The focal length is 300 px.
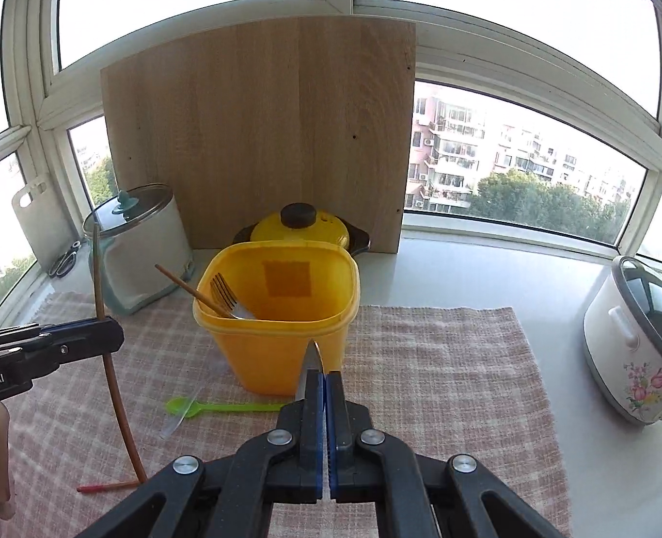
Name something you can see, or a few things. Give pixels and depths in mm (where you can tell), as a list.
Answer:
- green plastic spoon [218,406]: 296 mm
- wooden chopstick [192,289]
- floral rice cooker [650,341]
- white lidded jug [146,248]: 385 mm
- wooden board [262,132]: 436 mm
- pink checked cloth [436,375]: 342 mm

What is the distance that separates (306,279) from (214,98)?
339 mm

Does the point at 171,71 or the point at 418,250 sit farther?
the point at 418,250

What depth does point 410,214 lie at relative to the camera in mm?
625

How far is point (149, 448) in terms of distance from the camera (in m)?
0.247

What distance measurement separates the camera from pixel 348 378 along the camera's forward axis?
340 millimetres

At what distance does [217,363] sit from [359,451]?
32.6 cm

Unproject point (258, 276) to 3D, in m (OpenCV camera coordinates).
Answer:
(-0.082, 0.008, 0.331)

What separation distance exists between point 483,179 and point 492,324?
1.094 ft

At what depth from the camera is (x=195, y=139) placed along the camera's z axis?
438 mm

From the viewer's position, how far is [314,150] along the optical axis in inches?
17.77

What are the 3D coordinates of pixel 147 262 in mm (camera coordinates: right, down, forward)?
(-280, -16, 395)

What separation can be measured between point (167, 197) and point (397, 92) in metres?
0.390

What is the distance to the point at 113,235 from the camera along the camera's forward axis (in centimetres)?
34.0

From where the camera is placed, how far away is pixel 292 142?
1.461 ft

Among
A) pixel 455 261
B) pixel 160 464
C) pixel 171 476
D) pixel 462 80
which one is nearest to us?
pixel 171 476

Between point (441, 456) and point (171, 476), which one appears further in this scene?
point (441, 456)

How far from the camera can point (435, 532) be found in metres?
0.039
